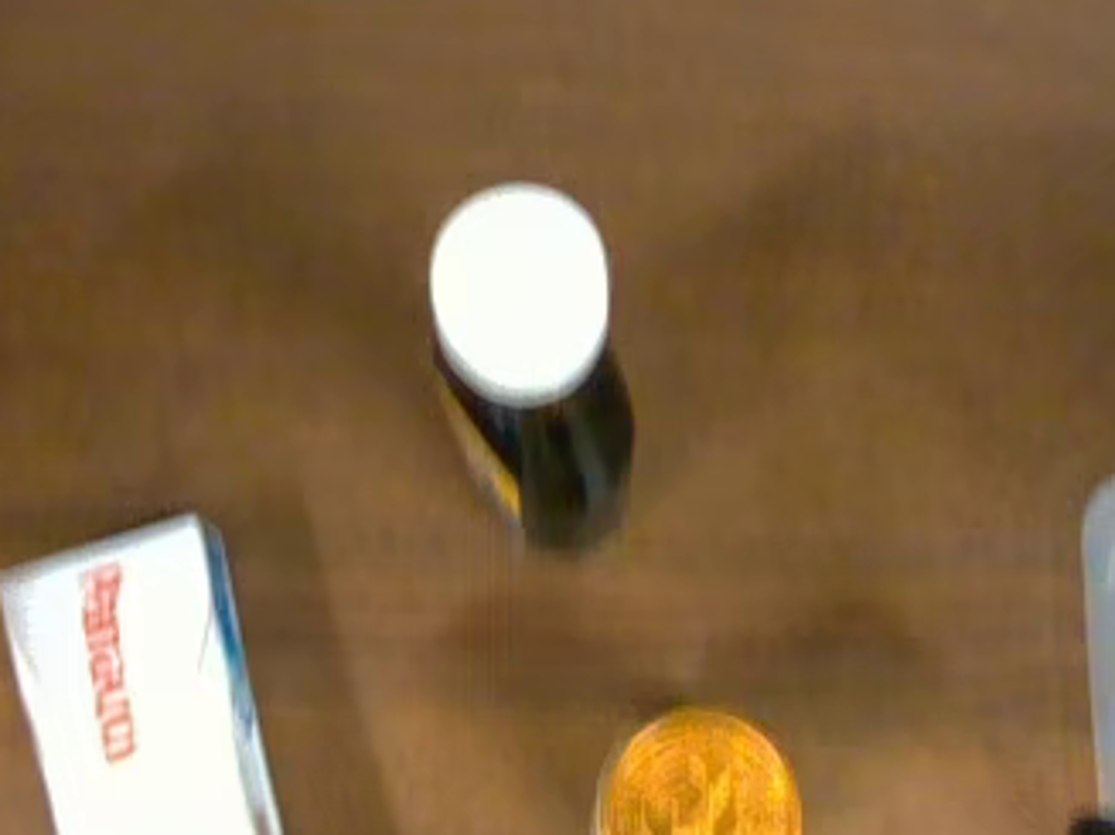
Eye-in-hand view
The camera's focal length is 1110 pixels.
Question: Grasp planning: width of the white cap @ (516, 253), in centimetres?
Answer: About 3.0 centimetres

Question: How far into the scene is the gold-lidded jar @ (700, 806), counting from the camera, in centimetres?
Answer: About 21.5 centimetres

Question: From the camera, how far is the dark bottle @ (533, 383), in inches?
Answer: About 7.6 inches

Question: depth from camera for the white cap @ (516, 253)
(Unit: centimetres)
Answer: About 18.7 centimetres

